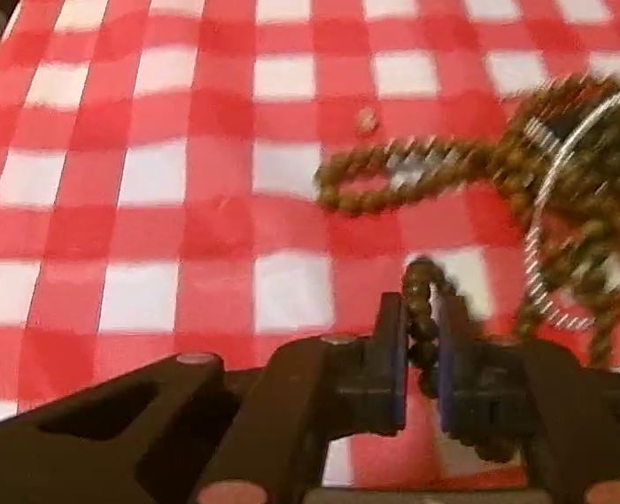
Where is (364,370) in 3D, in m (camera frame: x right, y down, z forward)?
(0.008, 0.019, 0.104)

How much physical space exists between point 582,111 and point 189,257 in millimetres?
151

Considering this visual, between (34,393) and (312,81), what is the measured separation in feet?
0.571

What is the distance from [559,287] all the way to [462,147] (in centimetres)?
6.9

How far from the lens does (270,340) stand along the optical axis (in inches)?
8.47

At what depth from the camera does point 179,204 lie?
24.6 centimetres

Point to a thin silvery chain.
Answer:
[536,240]

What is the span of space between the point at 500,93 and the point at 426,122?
40 mm

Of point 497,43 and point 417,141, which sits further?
point 497,43

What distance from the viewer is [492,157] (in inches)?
9.52

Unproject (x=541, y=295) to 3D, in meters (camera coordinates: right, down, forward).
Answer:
(0.077, 0.016, 0.213)

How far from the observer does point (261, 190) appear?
247 mm

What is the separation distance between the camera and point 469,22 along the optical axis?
0.307 metres

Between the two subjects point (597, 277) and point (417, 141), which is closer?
point (597, 277)

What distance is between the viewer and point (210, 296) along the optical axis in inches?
8.84

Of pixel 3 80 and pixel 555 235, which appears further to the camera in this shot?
pixel 3 80

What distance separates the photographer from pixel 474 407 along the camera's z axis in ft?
0.319

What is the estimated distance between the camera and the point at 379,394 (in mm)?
98
